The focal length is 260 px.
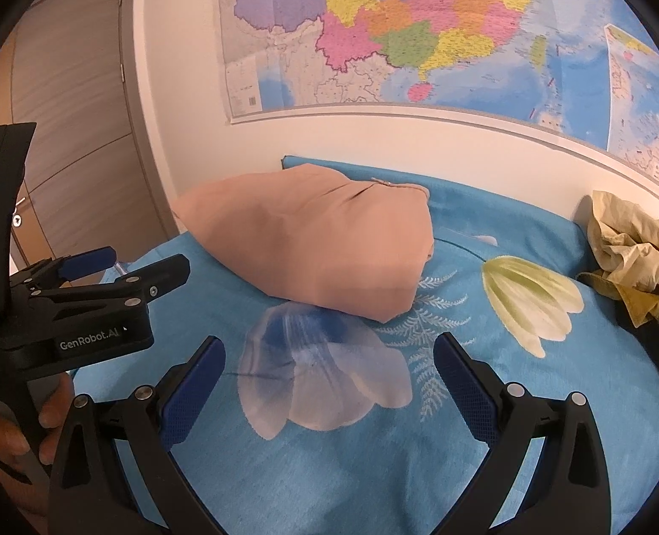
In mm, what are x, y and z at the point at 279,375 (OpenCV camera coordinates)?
(-38, 81, 183)

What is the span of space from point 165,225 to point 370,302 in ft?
4.22

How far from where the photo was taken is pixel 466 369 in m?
0.08

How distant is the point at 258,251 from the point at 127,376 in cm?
19.5

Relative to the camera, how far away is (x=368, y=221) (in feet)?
0.82

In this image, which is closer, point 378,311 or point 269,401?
point 269,401

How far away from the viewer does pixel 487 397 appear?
65mm

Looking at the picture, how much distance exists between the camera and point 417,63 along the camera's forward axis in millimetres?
245

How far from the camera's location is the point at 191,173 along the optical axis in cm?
86.4

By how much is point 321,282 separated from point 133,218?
1224mm

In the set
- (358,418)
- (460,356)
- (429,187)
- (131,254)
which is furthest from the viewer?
(131,254)

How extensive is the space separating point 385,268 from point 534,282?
0.581 feet

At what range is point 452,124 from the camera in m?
0.27

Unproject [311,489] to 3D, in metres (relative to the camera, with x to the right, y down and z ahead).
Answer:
(-0.010, 0.132, 0.114)

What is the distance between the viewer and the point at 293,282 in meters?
0.23

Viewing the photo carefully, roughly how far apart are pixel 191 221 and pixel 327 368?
0.29 meters

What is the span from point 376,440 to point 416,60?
0.40 metres

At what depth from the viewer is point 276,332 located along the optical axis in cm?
21.4

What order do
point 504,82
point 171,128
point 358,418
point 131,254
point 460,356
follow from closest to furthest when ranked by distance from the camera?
point 460,356, point 358,418, point 504,82, point 171,128, point 131,254

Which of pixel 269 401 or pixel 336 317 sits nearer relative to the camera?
pixel 269 401

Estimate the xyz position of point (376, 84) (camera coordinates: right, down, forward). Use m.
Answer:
(0.066, -0.257, 0.298)

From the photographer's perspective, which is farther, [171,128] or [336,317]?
[171,128]

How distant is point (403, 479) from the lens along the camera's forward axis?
0.369ft
